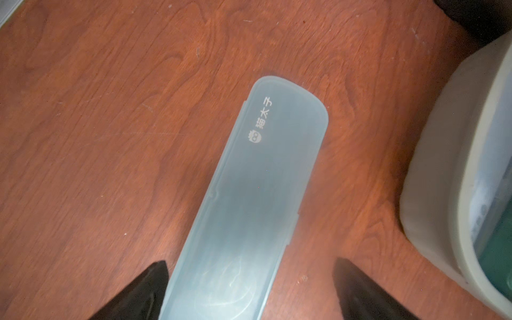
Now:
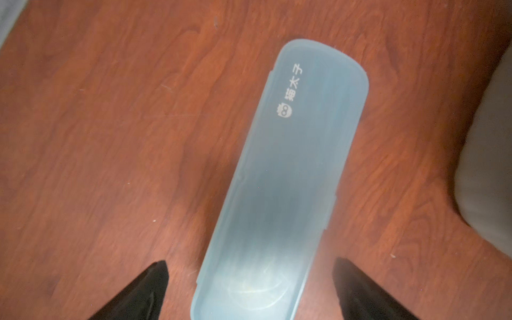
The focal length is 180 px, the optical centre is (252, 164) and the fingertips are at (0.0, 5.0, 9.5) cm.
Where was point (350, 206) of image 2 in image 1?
[312, 224]
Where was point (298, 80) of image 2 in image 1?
[268, 111]
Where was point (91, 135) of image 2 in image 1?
[66, 147]
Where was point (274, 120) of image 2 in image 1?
[245, 145]
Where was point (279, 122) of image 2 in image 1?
[250, 147]
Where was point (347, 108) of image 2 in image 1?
[309, 138]
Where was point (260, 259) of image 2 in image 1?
[227, 272]
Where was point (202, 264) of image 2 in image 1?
[170, 277]
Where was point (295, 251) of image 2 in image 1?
[260, 265]
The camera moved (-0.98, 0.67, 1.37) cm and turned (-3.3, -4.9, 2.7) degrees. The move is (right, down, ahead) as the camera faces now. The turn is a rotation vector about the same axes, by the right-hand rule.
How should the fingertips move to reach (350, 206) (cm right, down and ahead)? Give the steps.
Same point in image 1: (312, 224)
Lens distortion: small
Without the rotation = (312, 224) rotated by (3.3, 4.9, -2.7) degrees = (331, 211)
Disparity in x = 331 - 350 = -19 px
Pixels from centre = 331 - 252 = 79 px
Depth = (focal length * move right - pixels from centre * move ahead) / disparity = (180 * (-0.98) - 79 * 1.37) / (-19) = (-176.4 - 108.23) / (-19) = -284.63 / (-19) = 15.0 cm
Right of the camera: about 8.3 cm
Down from the camera: about 3.3 cm
From the fingertips = (right, down, depth) - fingertips = (8.3, 3.3, 15.0) - (0.0, 5.0, 9.5) = (8.3, -1.7, 5.5) cm
Between the fingers? no
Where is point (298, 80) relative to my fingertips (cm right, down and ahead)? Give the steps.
Same point in image 1: (268, 111)
Lens distortion: small, but non-square pixels can throw off triangulation
Depth: about 12.9 cm
Right of the camera: about 3.3 cm
Down from the camera: about -5.7 cm
From the fingertips = (right, down, depth) - fingertips = (3.3, -5.7, 12.9) - (0.0, 5.0, 9.5) = (3.3, -10.7, 3.4) cm
Between the fingers? no
